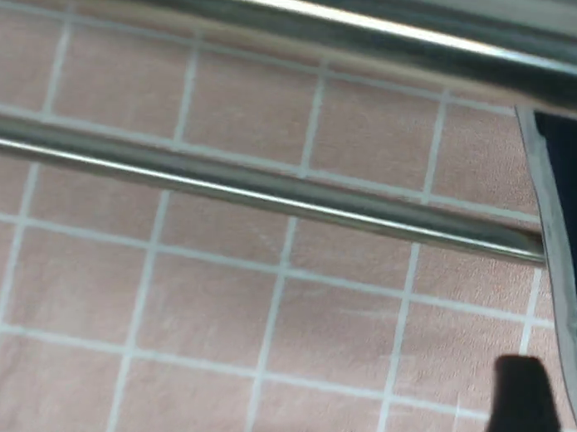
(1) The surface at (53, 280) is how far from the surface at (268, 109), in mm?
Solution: 105 mm
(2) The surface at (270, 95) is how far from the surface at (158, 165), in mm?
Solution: 85 mm
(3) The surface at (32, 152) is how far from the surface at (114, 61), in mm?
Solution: 87 mm
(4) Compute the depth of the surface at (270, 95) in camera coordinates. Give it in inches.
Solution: 12.0 in
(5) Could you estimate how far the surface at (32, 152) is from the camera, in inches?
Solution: 9.3 in
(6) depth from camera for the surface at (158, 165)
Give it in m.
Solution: 0.233 m
